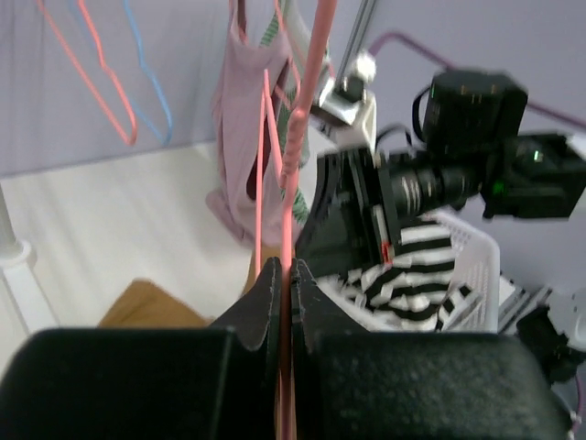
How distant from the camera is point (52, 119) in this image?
628mm

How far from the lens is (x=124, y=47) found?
62.6 centimetres

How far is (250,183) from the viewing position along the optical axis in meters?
0.52

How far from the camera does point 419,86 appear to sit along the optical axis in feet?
2.93

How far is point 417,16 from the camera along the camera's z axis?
843 mm

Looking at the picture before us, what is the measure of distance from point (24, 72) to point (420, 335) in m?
0.72

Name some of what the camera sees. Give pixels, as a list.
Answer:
- hanger (295, 139)

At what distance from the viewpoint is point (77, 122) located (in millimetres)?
657

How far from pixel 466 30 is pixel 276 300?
89.6 cm

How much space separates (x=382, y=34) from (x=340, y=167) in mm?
805

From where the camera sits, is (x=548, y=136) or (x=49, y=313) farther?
(x=49, y=313)

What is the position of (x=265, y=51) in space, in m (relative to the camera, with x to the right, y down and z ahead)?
(-0.036, -0.215, 0.446)

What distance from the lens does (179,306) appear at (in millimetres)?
537

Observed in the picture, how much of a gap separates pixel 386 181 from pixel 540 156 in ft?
0.49

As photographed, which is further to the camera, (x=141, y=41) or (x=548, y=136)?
(x=141, y=41)

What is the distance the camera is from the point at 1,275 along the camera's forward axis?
495mm

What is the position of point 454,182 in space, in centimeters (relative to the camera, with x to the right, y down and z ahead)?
(14.0, -3.5, 31.0)
